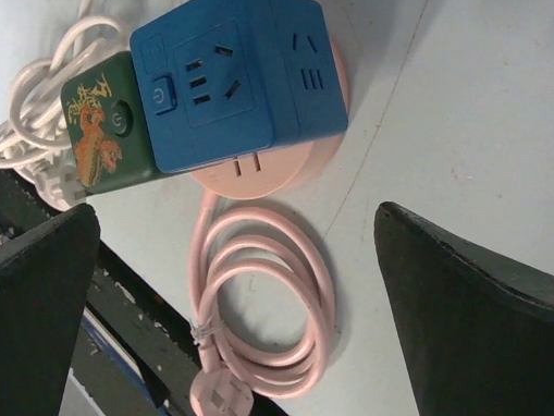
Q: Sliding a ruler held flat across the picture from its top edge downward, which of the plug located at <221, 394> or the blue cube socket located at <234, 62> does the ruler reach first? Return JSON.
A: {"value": "the blue cube socket"}
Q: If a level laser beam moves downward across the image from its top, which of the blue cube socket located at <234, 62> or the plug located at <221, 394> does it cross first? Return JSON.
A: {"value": "the blue cube socket"}
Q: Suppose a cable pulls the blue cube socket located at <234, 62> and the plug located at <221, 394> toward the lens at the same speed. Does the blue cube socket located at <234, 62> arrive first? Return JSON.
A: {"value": "yes"}
